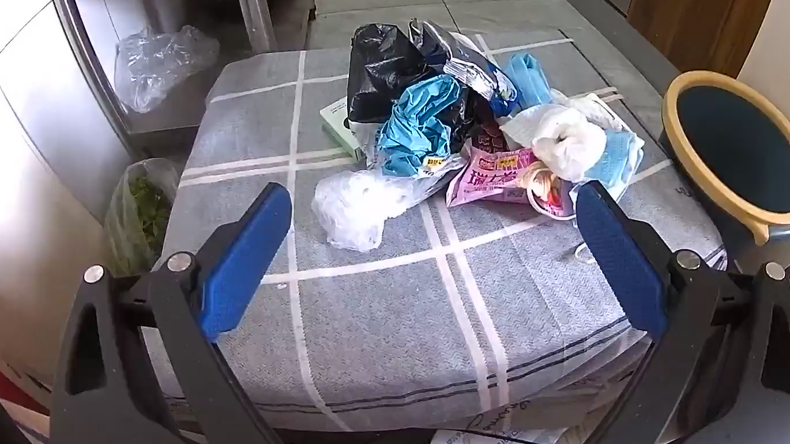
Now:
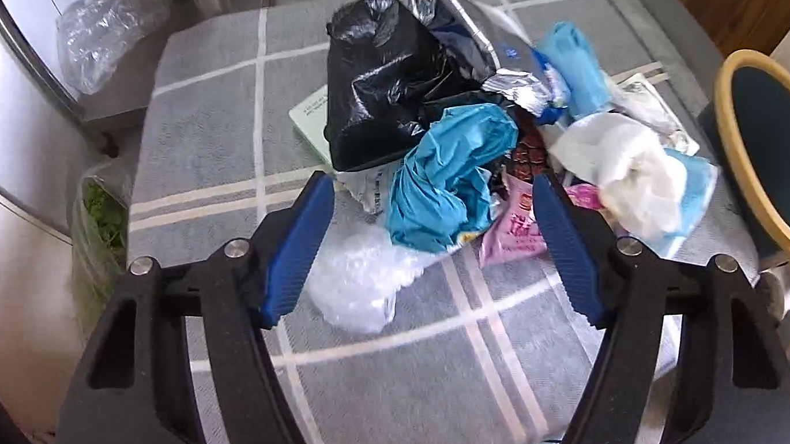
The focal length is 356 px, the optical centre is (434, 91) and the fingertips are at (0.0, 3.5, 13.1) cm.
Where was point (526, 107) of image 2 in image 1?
[479, 92]
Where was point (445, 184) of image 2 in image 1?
[415, 118]
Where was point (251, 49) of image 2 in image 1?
[292, 75]
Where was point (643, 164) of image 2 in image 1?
[569, 130]
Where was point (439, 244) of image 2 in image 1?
[411, 166]
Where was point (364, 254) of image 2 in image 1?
[362, 182]
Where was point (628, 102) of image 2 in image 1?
[571, 104]
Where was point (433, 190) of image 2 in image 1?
[407, 122]
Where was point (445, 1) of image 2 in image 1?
[427, 30]
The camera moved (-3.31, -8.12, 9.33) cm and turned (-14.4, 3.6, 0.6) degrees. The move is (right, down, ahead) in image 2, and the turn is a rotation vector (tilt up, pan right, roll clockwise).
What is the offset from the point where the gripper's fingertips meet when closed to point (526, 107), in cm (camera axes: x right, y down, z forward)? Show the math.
In image 1: (479, 92)
Lens distortion: small
Corrected for the turn = (479, 92) rotated by (14.4, -3.6, -0.6) degrees = (457, 1)
Parallax in y = 1 - 107 = -106 px
Pixels from centre = 1 - 91 = -90 px
Depth = (focal length × move down - pixels from centre × move ahead) / parallax = (356 × (-8.12) - (-90) × 9.33) / (-106) = (-2890.72 - (-839.7)) / (-106) = -2051.02 / (-106) = 19.3 cm
Right of the camera = (x - centre x) × depth / focal length = (526 - 434) × 19.3 / 356 = 5.0 cm
Down from the camera = (y - centre y) × depth / focal length = (107 - 91) × 19.3 / 356 = 0.9 cm
From the fingertips = (right, down, depth) - fingertips = (5.0, 0.9, 19.3) - (0.0, 3.5, 13.1) = (5.0, -2.6, 6.2) cm
Between the fingers? no
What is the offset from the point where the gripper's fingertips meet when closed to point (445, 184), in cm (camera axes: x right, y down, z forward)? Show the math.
In image 1: (415, 118)
Lens distortion: small
Corrected for the turn = (415, 118) rotated by (14.4, -3.6, -0.6) degrees = (392, 28)
Parallax in y = 28 - 184 = -156 px
Pixels from centre = 28 - 91 = -63 px
Depth = (focal length × move down - pixels from centre × move ahead) / parallax = (356 × (-8.12) - (-63) × 9.33) / (-156) = (-2890.72 - (-587.79)) / (-156) = -2302.93 / (-156) = 14.8 cm
Right of the camera = (x - centre x) × depth / focal length = (445 - 434) × 14.8 / 356 = 0.5 cm
Down from the camera = (y - centre y) × depth / focal length = (184 - 91) × 14.8 / 356 = 3.9 cm
From the fingertips = (right, down, depth) - fingertips = (0.5, 3.9, 14.8) - (0.0, 3.5, 13.1) = (0.5, 0.4, 1.7) cm
Between the fingers? maybe
